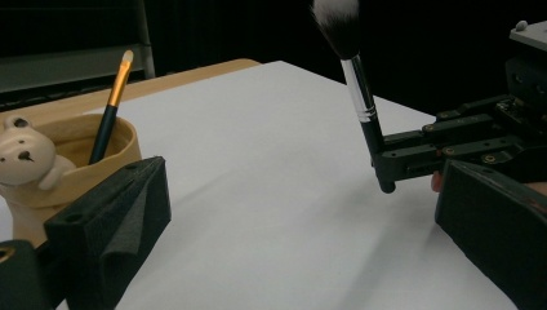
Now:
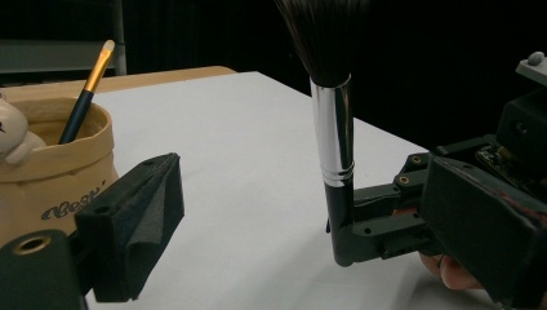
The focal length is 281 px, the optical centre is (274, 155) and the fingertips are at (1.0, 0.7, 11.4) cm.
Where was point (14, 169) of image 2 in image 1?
[48, 195]
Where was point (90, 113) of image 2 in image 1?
[117, 127]
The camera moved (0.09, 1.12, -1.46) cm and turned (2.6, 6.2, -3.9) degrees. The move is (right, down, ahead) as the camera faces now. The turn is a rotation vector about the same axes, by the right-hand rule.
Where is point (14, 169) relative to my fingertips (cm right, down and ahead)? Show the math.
Same point in image 1: (48, 195)
Lens distortion: small
Without the rotation = (48, 195) rotated by (-2.6, -6.2, 3.9) degrees = (-12, 195)
Shift in x = -12 - 14 = -26 px
Pixels from centre = -12 - 274 = -286 px
Depth = (focal length * move right - pixels from centre * move ahead) / shift = (281 * 0.09 - (-286) * (-1.46)) / (-26) = (25.29 - 417.56) / (-26) = -392.27 / (-26) = 15.1 cm
Right of the camera = (x - centre x) * depth / focal length = (14 - 274) * 15.1 / 281 = -14.0 cm
Down from the camera = (y - centre y) * depth / focal length = (169 - 155) * 15.1 / 281 = 0.8 cm
From the fingertips = (right, down, depth) - fingertips = (-14.0, 0.8, 15.1) - (1.0, 0.7, 11.4) = (-15.0, 0.1, 3.7) cm
If I closed now, would that point be between the fingertips? no
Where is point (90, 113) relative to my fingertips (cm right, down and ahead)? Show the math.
Same point in image 1: (117, 127)
Lens distortion: small
Without the rotation = (117, 127) rotated by (-2.6, -6.2, 3.9) degrees = (77, 126)
Shift in x = 77 - 90 = -13 px
Pixels from centre = 77 - 274 = -197 px
Depth = (focal length * move right - pixels from centre * move ahead) / shift = (281 * 0.09 - (-197) * (-1.46)) / (-13) = (25.29 - 287.62) / (-13) = -262.33 / (-13) = 20.2 cm
Right of the camera = (x - centre x) * depth / focal length = (90 - 274) * 20.2 / 281 = -13.2 cm
Down from the camera = (y - centre y) * depth / focal length = (113 - 155) * 20.2 / 281 = -3.0 cm
From the fingertips = (right, down, depth) - fingertips = (-13.2, -3.0, 20.2) - (1.0, 0.7, 11.4) = (-14.2, -3.7, 8.8) cm
If I closed now, would that point be between the fingertips? no
